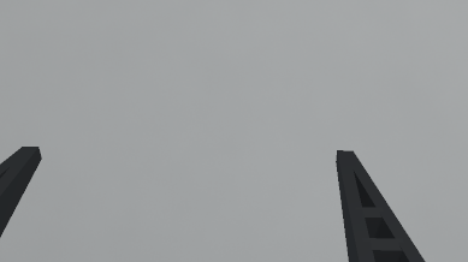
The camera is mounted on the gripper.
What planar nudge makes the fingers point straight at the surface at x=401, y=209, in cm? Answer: 7.7 cm to the right / 6.7 cm down.
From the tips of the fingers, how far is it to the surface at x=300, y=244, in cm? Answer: 9.5 cm.
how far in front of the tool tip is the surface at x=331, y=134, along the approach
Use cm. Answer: 6.5 cm.
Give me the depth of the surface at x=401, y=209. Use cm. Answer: 21.8 cm.
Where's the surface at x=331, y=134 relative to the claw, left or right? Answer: Right.
